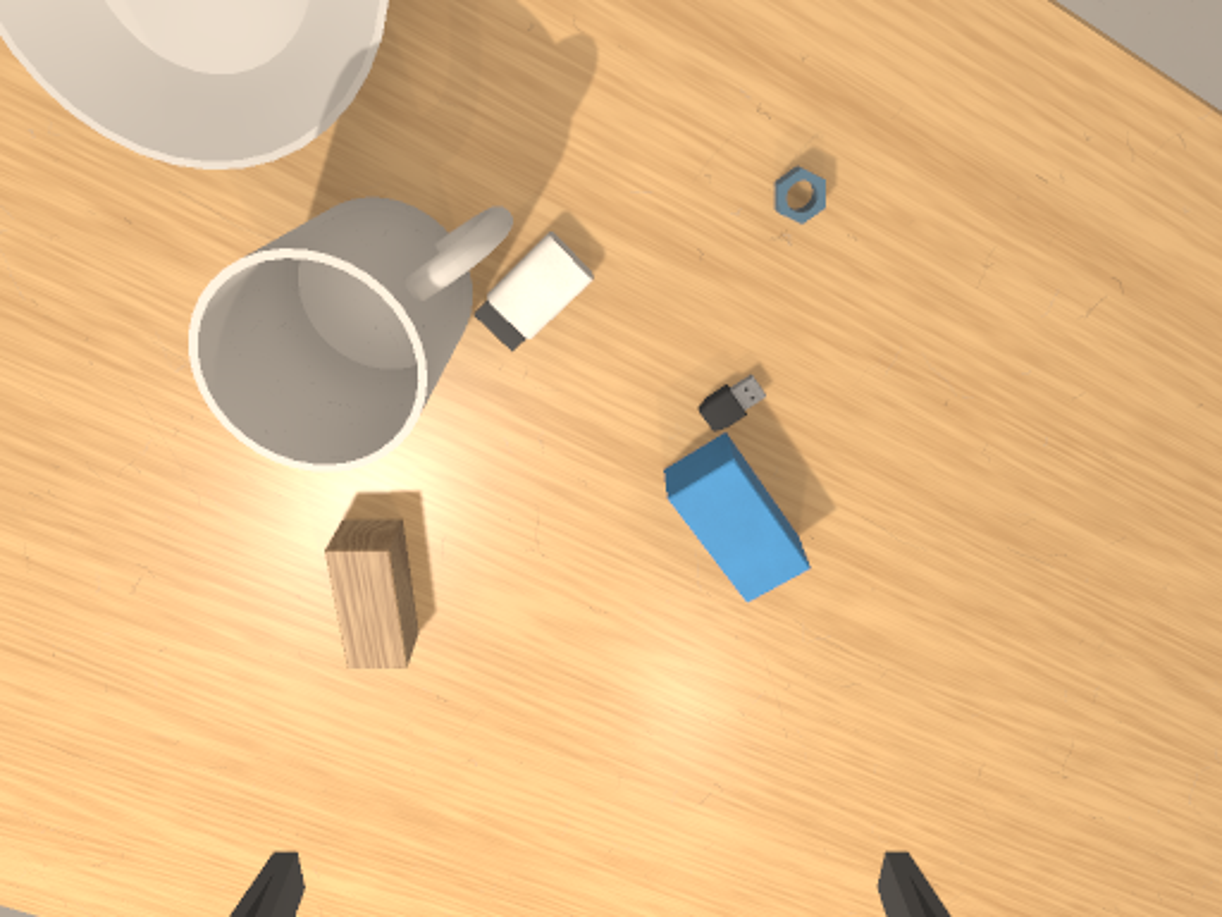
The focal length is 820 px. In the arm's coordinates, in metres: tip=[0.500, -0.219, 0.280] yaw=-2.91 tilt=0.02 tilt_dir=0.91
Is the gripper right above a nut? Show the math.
Nut: at (810, 206)
Spot straight below the gripper: (605, 320)
Error right in the image ≈ 0.084 m
Error up in the image ≈ 0.053 m
Image right, in the arm's axes = (cos(yaw), sin(yaw)) = (cos(-2.91), sin(-2.91)) = (-0.973, -0.230)
Image up, in the arm's axes = (-sin(yaw), cos(yaw)) = (0.230, -0.973)
Move = error right × image right + error up × image up = 0.084 × (-0.973, -0.230) + 0.053 × (0.230, -0.973) = (-0.070, -0.071) m
Target = tip + move = (0.500, -0.219) + (-0.070, -0.071) = (0.430, -0.290) m
Distance to move = √((-0.070)² + (-0.071)²) = 0.100 m
Lined up (within 0.02 m)? 0.100 ≥ 0.02, so no
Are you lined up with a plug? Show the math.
Plug: at (533, 292)
Spot straight below the gripper: (605, 320)
Error right in the image ≈ -0.030 m
Error up in the image ≈ 0.016 m
Image right, in the arm's axes = (cos(yaw), sin(yaw)) = (cos(-2.91), sin(-2.91)) = (-0.973, -0.230)
Image up, in the arm's axes = (-sin(yaw), cos(yaw)) = (0.230, -0.973)
Move = error right × image right + error up × image up = -0.030 × (-0.973, -0.230) + 0.016 × (0.230, -0.973) = (0.033, -0.009) m
Target = tip + move = (0.500, -0.219) + (0.033, -0.009) = (0.533, -0.228) m
Distance to move = √(0.033² + (-0.009)²) = 0.034 m
Lined up (within 0.02 m)? 0.034 ≥ 0.02, so no
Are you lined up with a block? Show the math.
Block: at (736, 519)
Spot straight below the gripper: (605, 320)
Error right in the image ≈ 0.062 m
Error up in the image ≈ -0.084 m
Image right, in the arm's axes = (cos(yaw), sin(yaw)) = (cos(-2.91), sin(-2.91)) = (-0.973, -0.230)
Image up, in the arm's axes = (-sin(yaw), cos(yaw)) = (0.230, -0.973)
Move = error right × image right + error up × image up = 0.062 × (-0.973, -0.230) + (-0.084) × (0.230, -0.973) = (-0.080, 0.067) m
Target = tip + move = (0.500, -0.219) + (-0.080, 0.067) = (0.420, -0.152) m
Distance to move = √((-0.080)² + 0.067²) = 0.104 m
Lined up (within 0.02 m)? 0.104 ≥ 0.02, so no
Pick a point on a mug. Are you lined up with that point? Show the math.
Mug: at (332, 335)
Spot straight below the gripper: (605, 320)
Error right in the image ≈ -0.122 m
Error up in the image ≈ -0.008 m
Image right, in the arm's axes = (cos(yaw), sin(yaw)) = (cos(-2.91), sin(-2.91)) = (-0.973, -0.230)
Image up, in the arm's axes = (-sin(yaw), cos(yaw)) = (0.230, -0.973)
Move = error right × image right + error up × image up = -0.122 × (-0.973, -0.230) + (-0.008) × (0.230, -0.973) = (0.117, 0.036) m
Target = tip + move = (0.500, -0.219) + (0.117, 0.036) = (0.617, -0.183) m
Distance to move = √(0.117² + 0.036²) = 0.122 m
Lined up (within 0.02 m)? 0.122 ≥ 0.02, so no
